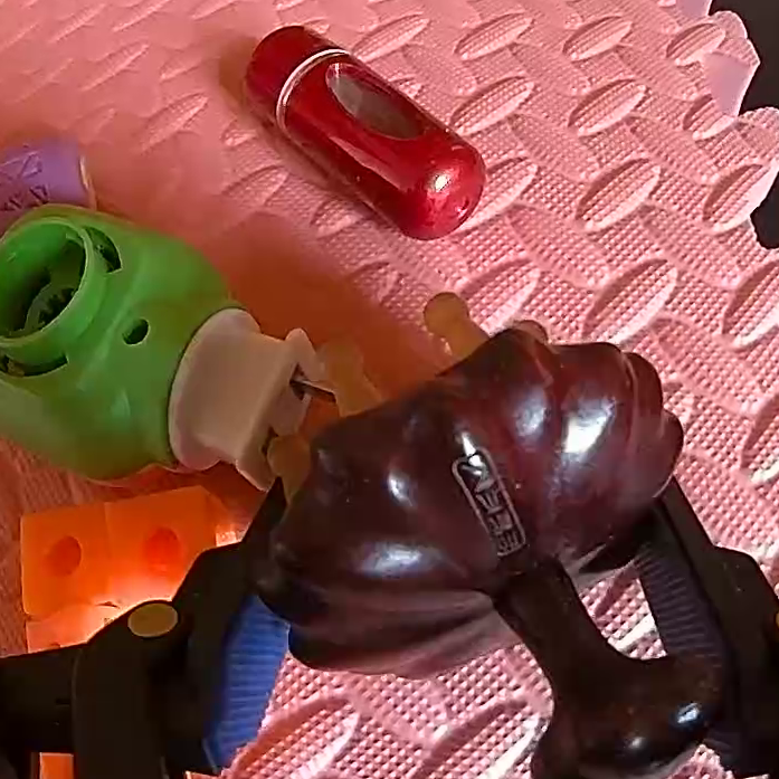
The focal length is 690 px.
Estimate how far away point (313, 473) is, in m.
0.081
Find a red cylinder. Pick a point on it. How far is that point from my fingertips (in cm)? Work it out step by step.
Where the fingertips would meet: pixel (481, 491), depth: about 12.9 cm
Red cylinder: pixel (368, 133), depth: about 14.6 cm
Forward = object depth - fingertip depth = 14.6 - 12.9 = 1.7 cm
Right of the fingertips: about -2.5 cm
Down from the fingertips: about -7.3 cm
Distance = sqrt(forward^2 + right^2 + down^2) = sqrt(1.7^2 + (-2.5)^2 + (-7.3)^2) = 7.9 cm
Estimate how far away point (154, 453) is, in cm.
10.7
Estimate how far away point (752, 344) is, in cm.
14.5
